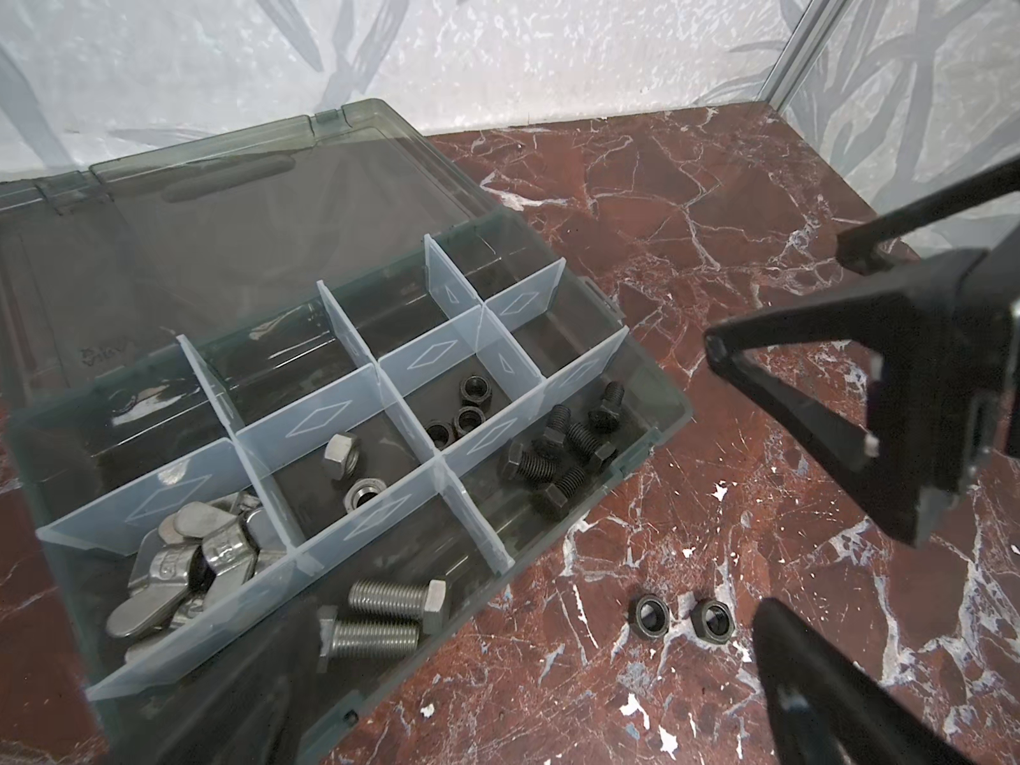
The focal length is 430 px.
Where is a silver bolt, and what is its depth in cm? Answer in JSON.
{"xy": [405, 601], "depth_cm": 21.7}
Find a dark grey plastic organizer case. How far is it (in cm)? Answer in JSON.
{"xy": [311, 232], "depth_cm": 33.8}
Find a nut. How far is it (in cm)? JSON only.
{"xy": [341, 455], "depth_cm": 23.9}
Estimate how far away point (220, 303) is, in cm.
29.5
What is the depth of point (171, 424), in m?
0.252
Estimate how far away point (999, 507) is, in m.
0.343
